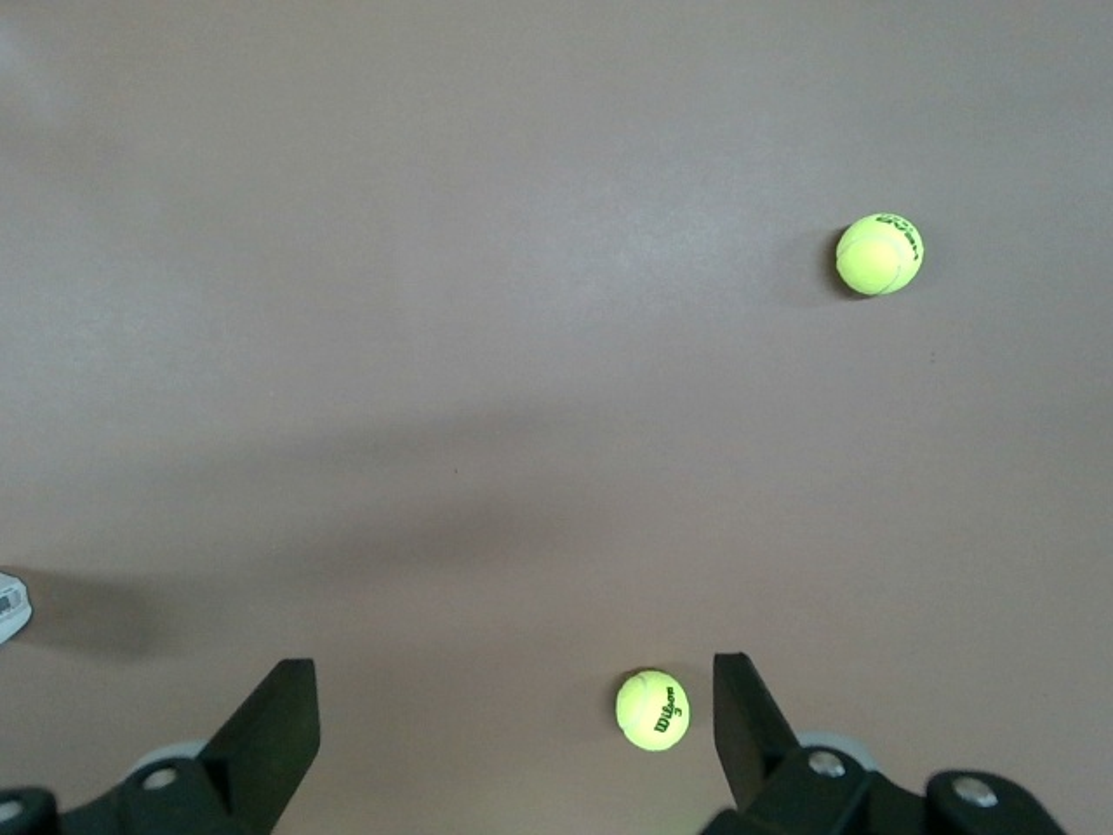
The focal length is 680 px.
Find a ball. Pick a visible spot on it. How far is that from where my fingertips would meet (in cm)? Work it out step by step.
Where the fingertips would meet: at (516, 665), depth ≈ 16.4 cm
Ball: at (879, 256), depth ≈ 54.8 cm
Ahead = object depth - fingertip depth = 54.8 - 16.4 = 38.4 cm
Right of the fingertips ≈ 27.1 cm
Down from the fingertips ≈ -19.4 cm
Total distance = √(ahead² + right² + down²) = √(38.4² + 27.1² + (-19.4)²) = 50.8 cm
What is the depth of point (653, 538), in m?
0.637
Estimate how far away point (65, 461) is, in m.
0.622
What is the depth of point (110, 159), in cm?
58.0
